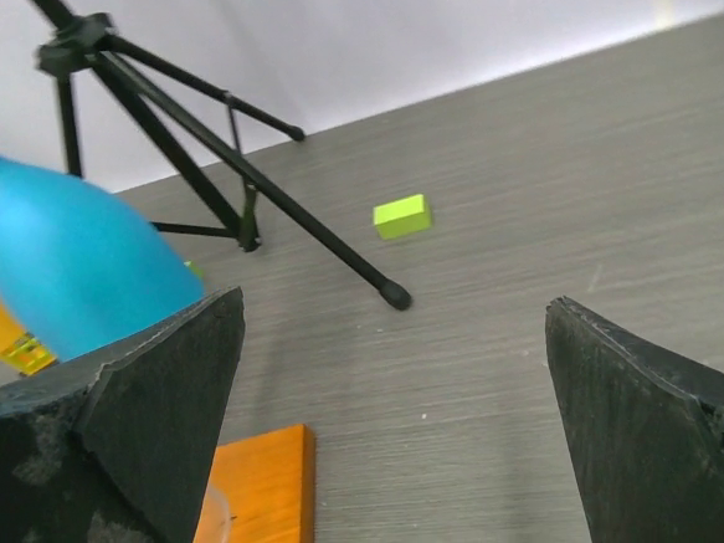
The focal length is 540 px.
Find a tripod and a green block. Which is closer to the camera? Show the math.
Tripod: at (88, 46), depth ≈ 38.3 cm
Green block: at (399, 216), depth ≈ 50.4 cm
Comparison: 38.3 < 50.4
Closer to the camera: tripod
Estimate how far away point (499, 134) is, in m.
0.566
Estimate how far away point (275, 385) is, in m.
0.457
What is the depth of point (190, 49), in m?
0.663
